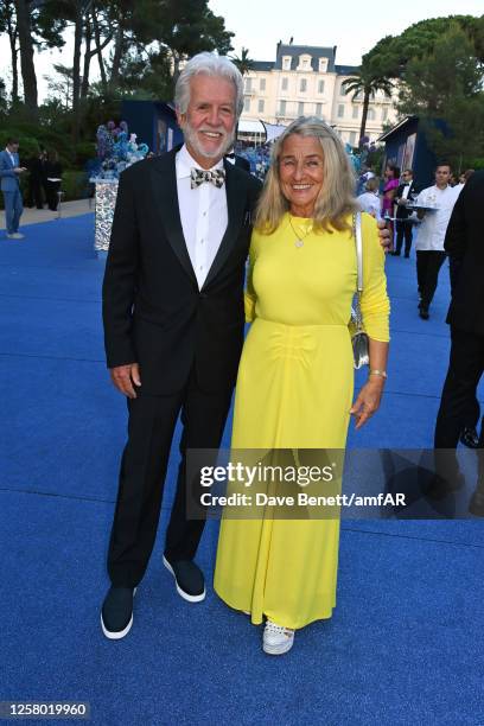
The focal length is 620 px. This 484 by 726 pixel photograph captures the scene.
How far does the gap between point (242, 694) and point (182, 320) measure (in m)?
1.25

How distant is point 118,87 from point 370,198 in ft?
95.8

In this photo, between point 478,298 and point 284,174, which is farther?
point 478,298

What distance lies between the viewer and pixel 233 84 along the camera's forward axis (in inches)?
79.6

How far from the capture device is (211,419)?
7.59 feet

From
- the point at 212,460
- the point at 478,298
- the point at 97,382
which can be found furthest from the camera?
the point at 97,382

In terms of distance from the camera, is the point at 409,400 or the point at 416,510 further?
the point at 409,400

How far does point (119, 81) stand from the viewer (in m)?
34.8

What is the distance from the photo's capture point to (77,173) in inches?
904

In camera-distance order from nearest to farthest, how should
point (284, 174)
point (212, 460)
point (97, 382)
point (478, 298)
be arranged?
point (284, 174)
point (212, 460)
point (478, 298)
point (97, 382)

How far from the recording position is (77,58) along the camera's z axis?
89.2 feet

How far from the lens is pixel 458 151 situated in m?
29.2

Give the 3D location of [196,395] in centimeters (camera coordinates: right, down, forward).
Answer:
(-17, 12, 225)

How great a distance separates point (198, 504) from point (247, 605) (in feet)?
1.38

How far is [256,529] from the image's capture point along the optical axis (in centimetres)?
222

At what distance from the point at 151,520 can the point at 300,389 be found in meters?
0.77

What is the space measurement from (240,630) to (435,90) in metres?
35.8

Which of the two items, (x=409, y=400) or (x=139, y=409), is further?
(x=409, y=400)

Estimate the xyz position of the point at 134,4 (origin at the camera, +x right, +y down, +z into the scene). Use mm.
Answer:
(-4993, -16690, 28906)

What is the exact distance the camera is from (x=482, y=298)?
312 cm

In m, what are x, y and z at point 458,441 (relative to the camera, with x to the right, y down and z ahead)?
(1.35, 0.49, 3.86)

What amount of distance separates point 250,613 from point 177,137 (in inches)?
1415

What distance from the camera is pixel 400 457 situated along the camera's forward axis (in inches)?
153
